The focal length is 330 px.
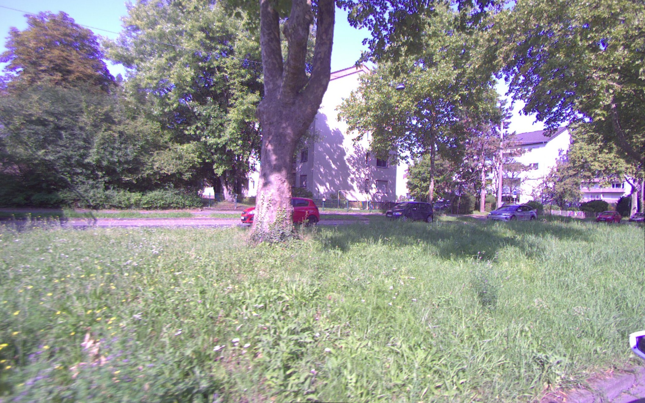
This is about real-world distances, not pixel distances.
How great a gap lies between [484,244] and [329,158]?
27371mm

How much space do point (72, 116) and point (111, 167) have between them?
356 cm

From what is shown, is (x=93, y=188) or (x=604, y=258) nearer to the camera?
(x=604, y=258)

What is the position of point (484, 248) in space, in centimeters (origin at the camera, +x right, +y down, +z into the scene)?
(341, 90, 708)

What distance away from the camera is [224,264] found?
5.25m

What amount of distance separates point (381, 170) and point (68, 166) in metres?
28.3

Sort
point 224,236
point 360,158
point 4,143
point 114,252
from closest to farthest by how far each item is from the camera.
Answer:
point 114,252 < point 224,236 < point 4,143 < point 360,158

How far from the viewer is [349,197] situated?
118ft

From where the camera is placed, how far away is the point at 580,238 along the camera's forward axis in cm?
967

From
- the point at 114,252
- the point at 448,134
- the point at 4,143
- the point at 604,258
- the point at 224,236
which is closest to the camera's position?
the point at 114,252

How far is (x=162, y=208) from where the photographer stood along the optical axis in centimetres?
2226

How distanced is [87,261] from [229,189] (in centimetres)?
2215

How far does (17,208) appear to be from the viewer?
18.7 meters

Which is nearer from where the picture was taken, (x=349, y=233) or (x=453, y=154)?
(x=349, y=233)

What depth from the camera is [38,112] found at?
62.5 feet

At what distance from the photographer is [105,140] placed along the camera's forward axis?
68.6 ft

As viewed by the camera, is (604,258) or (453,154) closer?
(604,258)

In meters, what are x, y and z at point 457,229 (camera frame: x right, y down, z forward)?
(3.97, 0.73, 9.90)

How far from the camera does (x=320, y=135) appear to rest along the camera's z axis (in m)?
27.5

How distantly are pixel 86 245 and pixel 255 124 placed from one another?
13.3 ft

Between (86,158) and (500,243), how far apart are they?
74.1 ft

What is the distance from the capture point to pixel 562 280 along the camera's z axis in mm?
4731

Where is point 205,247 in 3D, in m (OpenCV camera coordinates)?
(-2.23, 0.78, 6.14)
